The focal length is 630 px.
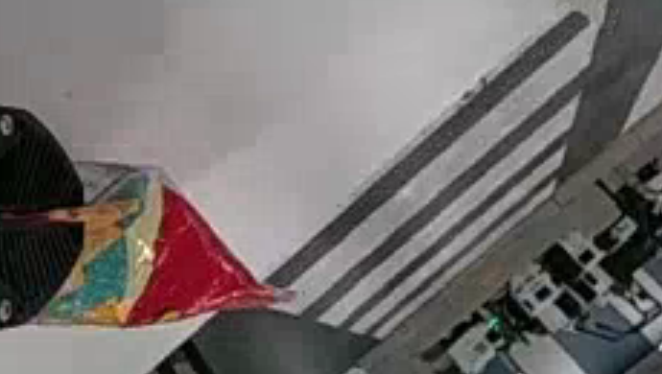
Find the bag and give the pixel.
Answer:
(191, 260)

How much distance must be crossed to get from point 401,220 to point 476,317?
5846 mm

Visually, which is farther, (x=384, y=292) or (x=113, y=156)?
(x=384, y=292)

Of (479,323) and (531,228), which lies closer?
(531,228)

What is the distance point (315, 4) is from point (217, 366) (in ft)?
11.13

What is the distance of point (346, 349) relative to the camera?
5.66 metres

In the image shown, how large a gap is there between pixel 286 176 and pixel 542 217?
6441 mm

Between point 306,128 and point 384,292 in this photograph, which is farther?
point 384,292

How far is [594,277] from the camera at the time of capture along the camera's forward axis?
9.44m

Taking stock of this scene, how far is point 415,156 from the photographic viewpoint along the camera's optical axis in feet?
10.04

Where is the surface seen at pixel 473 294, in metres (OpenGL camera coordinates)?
(1.627, -1.256, -7.353)

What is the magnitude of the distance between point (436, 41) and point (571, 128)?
450.9 cm

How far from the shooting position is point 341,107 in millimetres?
522

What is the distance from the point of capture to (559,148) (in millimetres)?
4940

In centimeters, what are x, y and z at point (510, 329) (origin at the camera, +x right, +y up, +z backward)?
(266.3, -214.1, -952.1)

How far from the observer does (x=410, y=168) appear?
10.221ft

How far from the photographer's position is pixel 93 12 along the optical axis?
0.30 metres

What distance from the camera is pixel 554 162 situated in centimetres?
522.3
